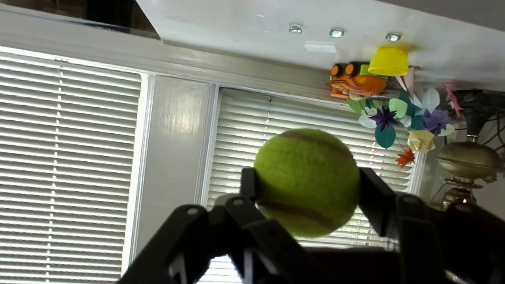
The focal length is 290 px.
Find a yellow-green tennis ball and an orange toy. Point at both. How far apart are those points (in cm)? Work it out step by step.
Yellow-green tennis ball: pixel (307, 172), depth ≈ 14.2 cm
Orange toy: pixel (363, 84), depth ≈ 57.9 cm
Difference across the image ≈ 23.4 cm
Depth difference = 57.9 - 14.2 = 43.7 cm
Straight-line distance = sqrt(difference across the image^2 + depth difference^2) = sqrt(23.4^2 + 43.7^2) = 49.6 cm
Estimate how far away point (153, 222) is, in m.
0.742
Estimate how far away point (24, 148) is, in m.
0.677
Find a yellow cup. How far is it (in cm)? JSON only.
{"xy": [389, 61], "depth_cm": 44.3}
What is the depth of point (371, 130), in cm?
81.7
